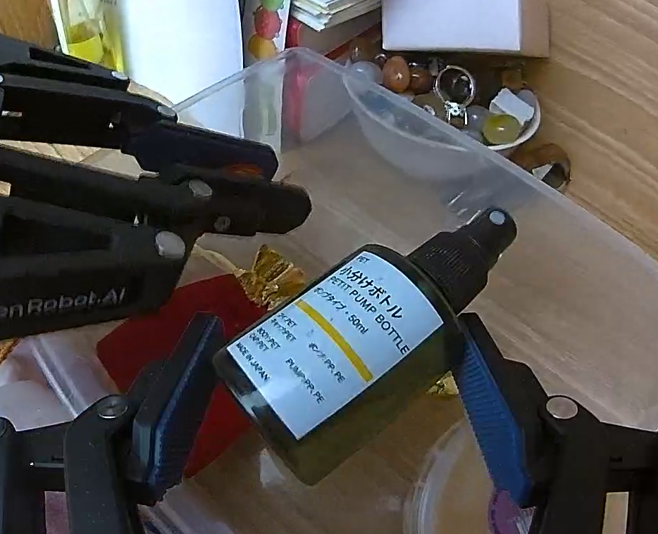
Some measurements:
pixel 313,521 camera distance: 15cm
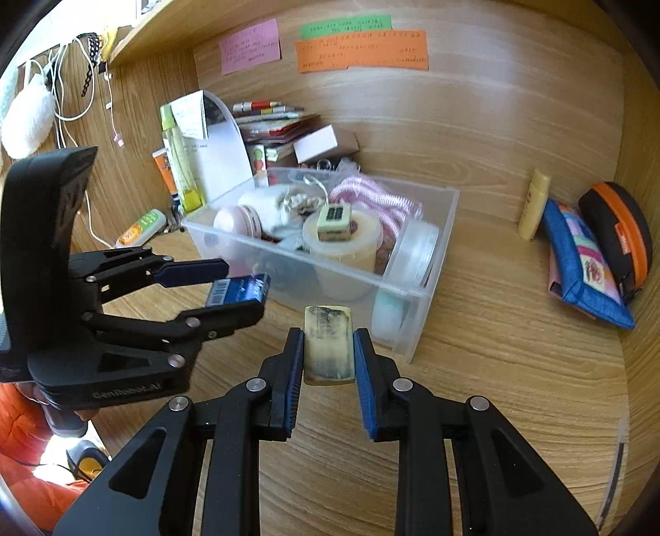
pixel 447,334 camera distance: 20cm
